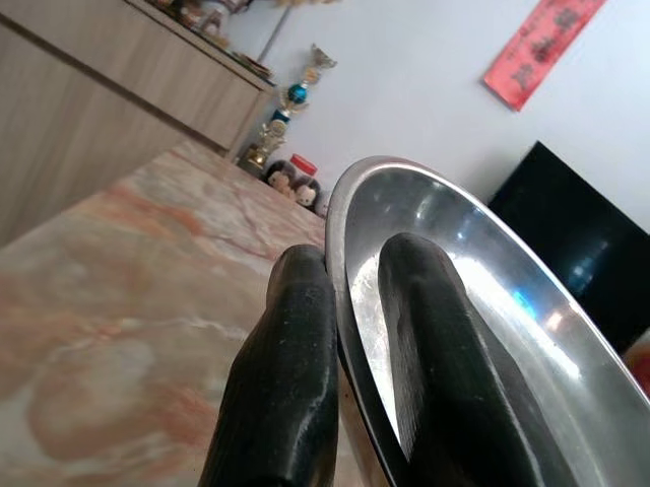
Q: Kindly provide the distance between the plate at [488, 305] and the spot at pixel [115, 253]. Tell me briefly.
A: Approximately 30.5 centimeters.
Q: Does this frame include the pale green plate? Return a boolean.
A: False
